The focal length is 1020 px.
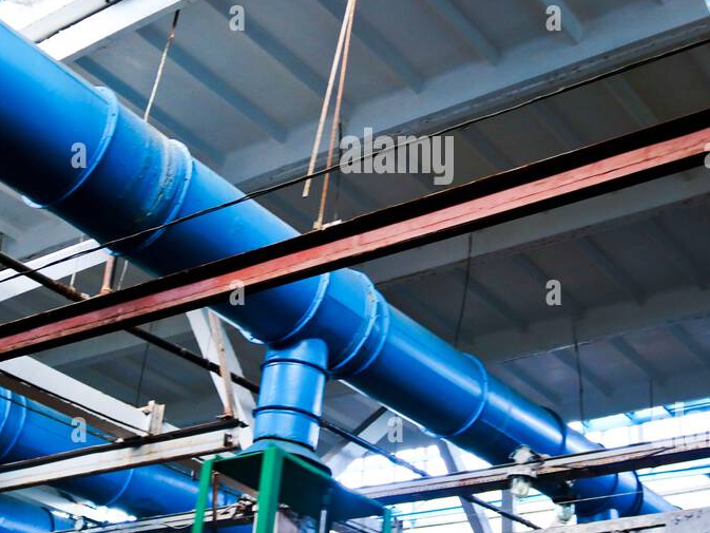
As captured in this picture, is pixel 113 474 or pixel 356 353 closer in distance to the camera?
pixel 356 353

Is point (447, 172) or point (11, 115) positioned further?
point (447, 172)

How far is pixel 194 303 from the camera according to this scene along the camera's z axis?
4692 mm

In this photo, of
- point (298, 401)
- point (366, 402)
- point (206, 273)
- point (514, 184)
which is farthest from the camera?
point (366, 402)

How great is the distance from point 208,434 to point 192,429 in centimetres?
15

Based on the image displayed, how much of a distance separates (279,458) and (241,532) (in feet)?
17.0

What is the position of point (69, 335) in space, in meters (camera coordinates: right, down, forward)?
(-1.40, 0.33, 5.13)

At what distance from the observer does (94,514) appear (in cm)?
1393

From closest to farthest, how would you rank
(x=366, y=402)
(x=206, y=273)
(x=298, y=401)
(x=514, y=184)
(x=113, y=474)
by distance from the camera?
(x=514, y=184) → (x=206, y=273) → (x=298, y=401) → (x=113, y=474) → (x=366, y=402)

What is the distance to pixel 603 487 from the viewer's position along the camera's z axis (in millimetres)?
8389

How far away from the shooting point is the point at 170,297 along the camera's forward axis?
473 centimetres

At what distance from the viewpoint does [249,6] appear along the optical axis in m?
7.07

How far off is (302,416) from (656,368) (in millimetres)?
6106

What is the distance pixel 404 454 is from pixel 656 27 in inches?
306

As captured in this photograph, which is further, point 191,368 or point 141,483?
point 191,368

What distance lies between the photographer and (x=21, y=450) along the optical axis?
28.8 feet

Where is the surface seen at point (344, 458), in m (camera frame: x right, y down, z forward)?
(-0.08, 1.48, 8.05)

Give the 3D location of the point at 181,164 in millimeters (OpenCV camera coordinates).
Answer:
(-849, -505, 5053)

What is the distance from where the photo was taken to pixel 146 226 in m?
4.95

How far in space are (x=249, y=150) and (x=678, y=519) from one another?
14.1 feet

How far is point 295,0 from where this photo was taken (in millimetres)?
6984

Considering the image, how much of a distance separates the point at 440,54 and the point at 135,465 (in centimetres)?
353

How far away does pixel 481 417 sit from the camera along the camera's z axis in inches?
285
